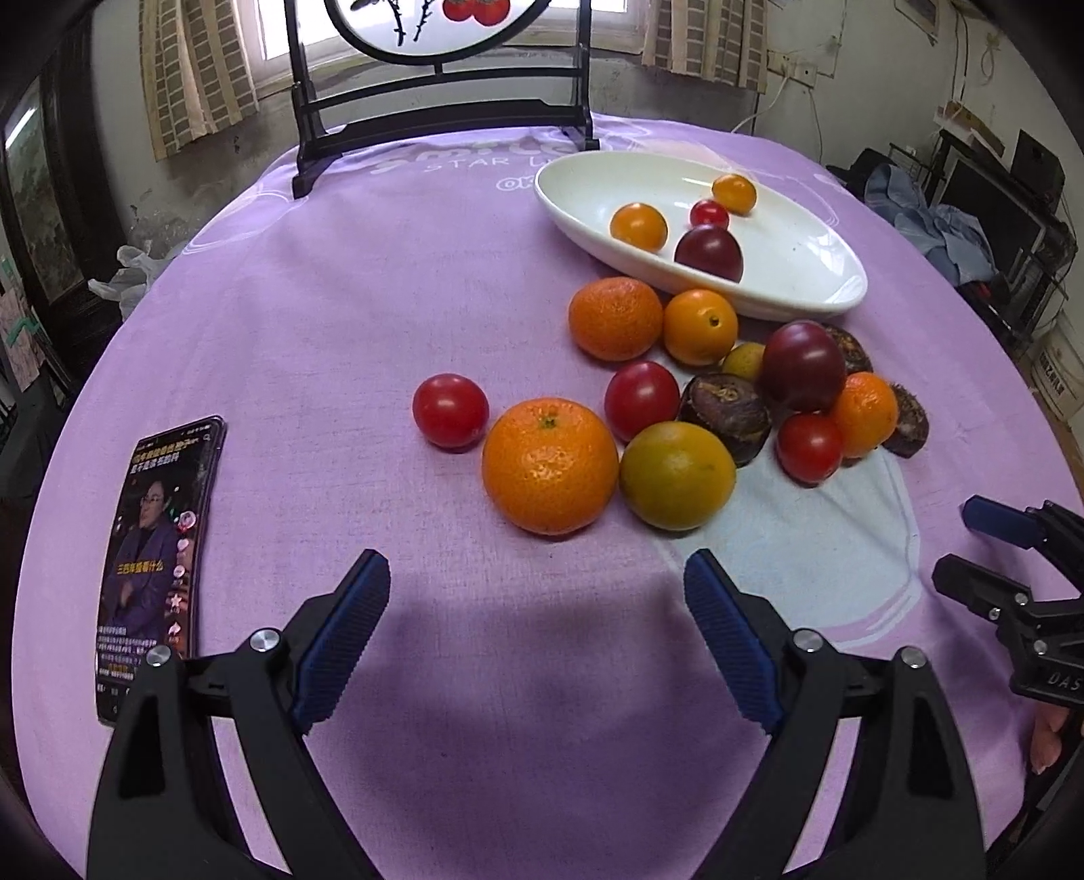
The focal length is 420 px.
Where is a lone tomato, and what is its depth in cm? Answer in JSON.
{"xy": [451, 411], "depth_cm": 15.1}
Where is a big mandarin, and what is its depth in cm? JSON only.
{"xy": [551, 466], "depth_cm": 12.2}
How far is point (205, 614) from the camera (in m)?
0.119
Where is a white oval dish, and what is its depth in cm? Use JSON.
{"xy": [800, 271], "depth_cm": 25.5}
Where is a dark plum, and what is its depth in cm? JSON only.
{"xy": [710, 252], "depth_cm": 19.0}
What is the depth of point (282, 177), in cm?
38.6
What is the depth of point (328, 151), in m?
0.383
